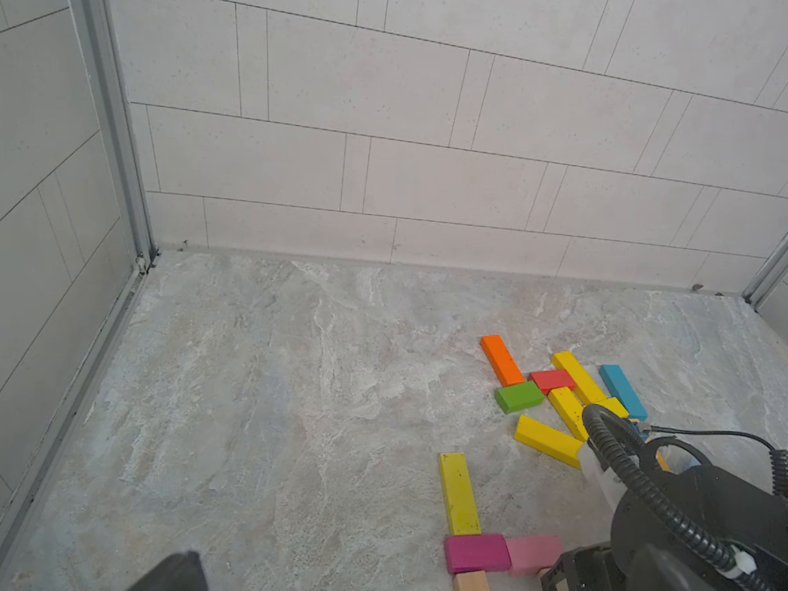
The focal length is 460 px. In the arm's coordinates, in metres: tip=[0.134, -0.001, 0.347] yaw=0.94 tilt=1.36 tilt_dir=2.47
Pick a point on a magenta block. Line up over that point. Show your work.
Magenta block: at (475, 553)
Where the gripper would land: below the image
Offset right in the image ~ 0.115 m
Offset up in the image ~ 0.156 m
Image right, in the arm's axes = (cos(yaw), sin(yaw)) = (cos(0.94), sin(0.94)) = (0.590, 0.808)
Image up, in the arm's axes = (-sin(yaw), cos(yaw)) = (-0.808, 0.590)
Move = offset right * image right + offset up * image up = 0.115 * (0.590, 0.808) + 0.156 * (-0.808, 0.590) = (-0.058, 0.185) m
New position = tip + move = (0.134, -0.001) + (-0.058, 0.185) = (0.076, 0.184) m
Length of the move = sqrt((-0.058)**2 + 0.185**2) = 0.194 m
Lined up already (within 0.02 m)? 0.194 >= 0.02, so no
